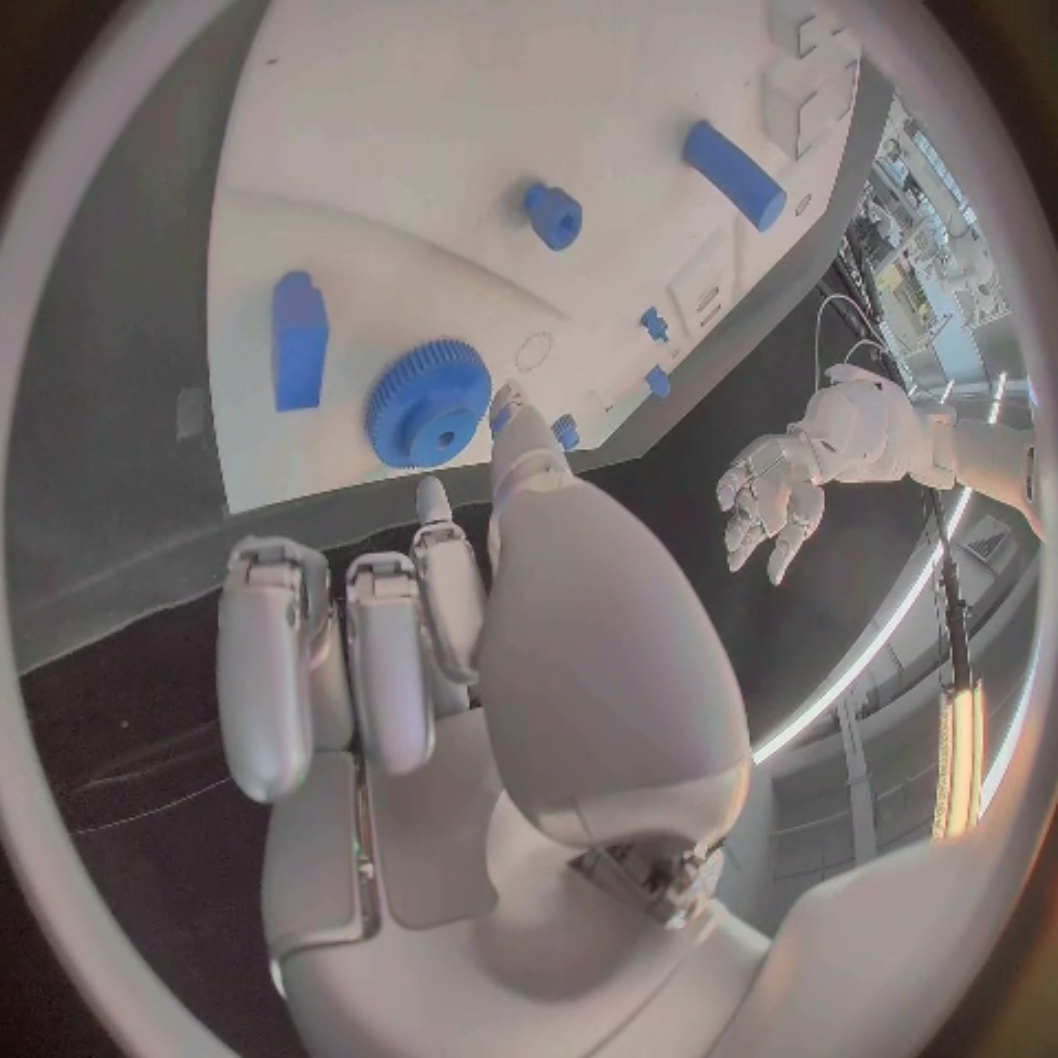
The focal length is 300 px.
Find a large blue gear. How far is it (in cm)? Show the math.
Pixel: (428, 406)
Edge pixels: (379, 456), (480, 354)
Apparent size = √((480 - 379)² + (456 - 354)²) = 144 px
Actual size ≈ 5.9 cm
Depth = focal length × actual size / apparent size = 300 × 5.9 / 144 = 12.3 cm
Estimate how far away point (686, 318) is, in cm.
20.1
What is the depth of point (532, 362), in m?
0.16
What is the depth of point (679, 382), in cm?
38.0
